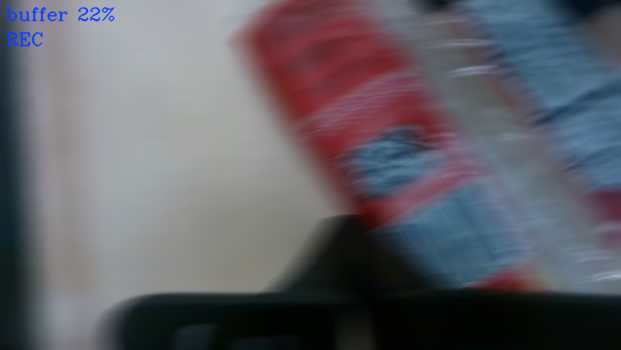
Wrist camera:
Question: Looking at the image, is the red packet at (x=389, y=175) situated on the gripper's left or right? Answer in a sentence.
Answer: Measured against the claw, the red packet at (x=389, y=175) lies right.

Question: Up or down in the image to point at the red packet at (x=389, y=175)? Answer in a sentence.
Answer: For the fingers to point right at the red packet at (x=389, y=175), the wrist-cam view says move up.

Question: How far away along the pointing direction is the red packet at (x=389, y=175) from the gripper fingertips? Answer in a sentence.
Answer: Moving straight along its axis, the tool tip reaches the level of the red packet at (x=389, y=175) after 0.5 cm.

